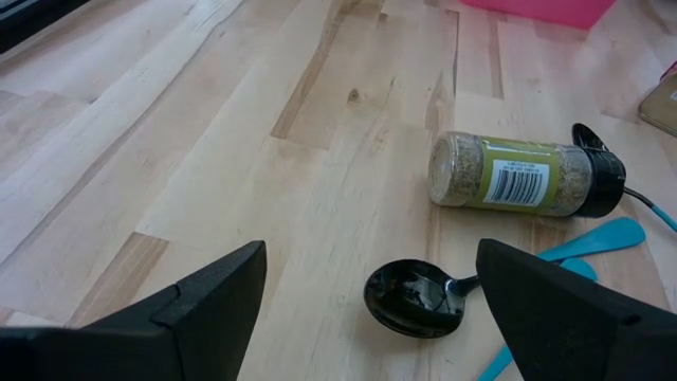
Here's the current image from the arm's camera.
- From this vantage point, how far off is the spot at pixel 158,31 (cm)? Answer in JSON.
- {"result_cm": 30.9}
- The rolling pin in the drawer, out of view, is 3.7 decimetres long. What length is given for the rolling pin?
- 3.7 decimetres
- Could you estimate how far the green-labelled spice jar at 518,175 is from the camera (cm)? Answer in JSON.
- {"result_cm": 19.1}
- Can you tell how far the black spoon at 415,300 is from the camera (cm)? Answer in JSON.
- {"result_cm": 15.6}
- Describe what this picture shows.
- A black gripper reaches over a pale wooden surface where a spice jar lies on its side near a shiny black spoon and other teal-handled utensils.
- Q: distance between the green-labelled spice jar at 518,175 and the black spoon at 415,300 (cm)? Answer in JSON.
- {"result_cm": 9.5}
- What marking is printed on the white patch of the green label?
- a barcode
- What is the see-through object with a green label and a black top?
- a spice jar
